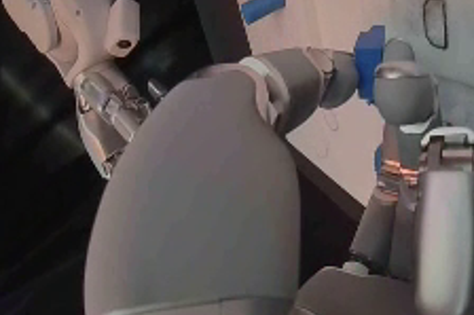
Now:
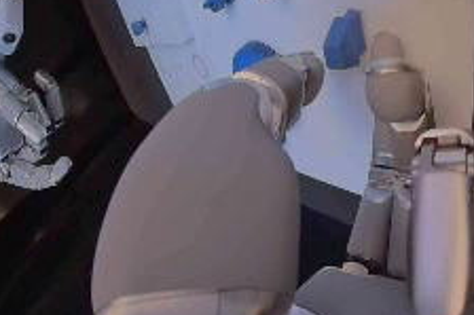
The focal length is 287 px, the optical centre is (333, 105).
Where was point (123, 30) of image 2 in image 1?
[237, 39]
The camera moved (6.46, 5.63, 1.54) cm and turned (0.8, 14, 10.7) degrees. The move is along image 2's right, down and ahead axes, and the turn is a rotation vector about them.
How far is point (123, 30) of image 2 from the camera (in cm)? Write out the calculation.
In image 1: (237, 39)
Lens distortion: too large to triangulate
Depth ≈ 38.6 cm
